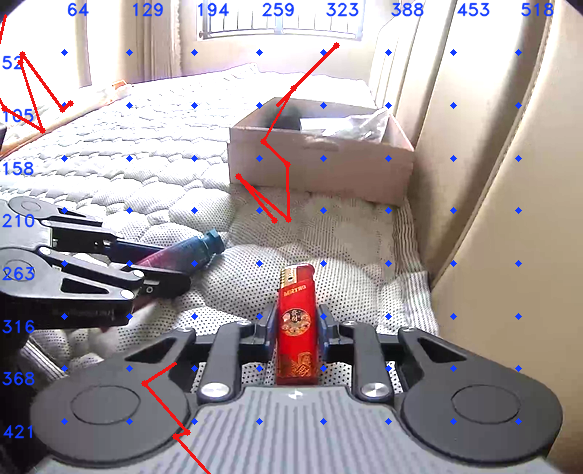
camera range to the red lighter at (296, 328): 12 cm
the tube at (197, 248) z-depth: 20 cm
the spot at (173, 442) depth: 4 cm
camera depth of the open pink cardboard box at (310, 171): 28 cm
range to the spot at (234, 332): 9 cm
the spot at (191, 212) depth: 25 cm
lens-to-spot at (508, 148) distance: 11 cm
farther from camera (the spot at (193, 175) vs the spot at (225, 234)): the spot at (193, 175)
